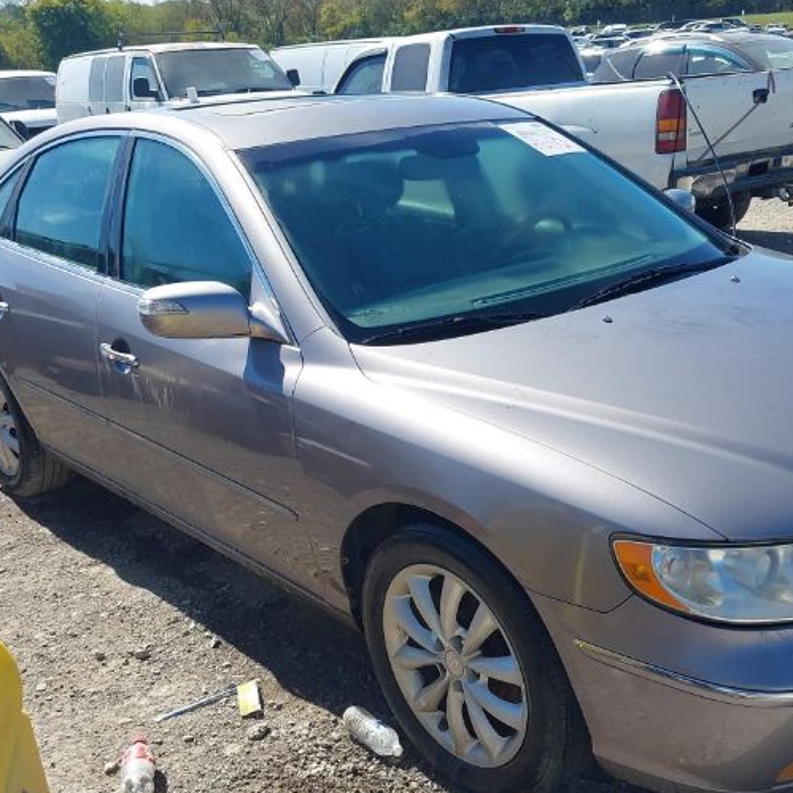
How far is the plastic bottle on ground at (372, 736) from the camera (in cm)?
316.6
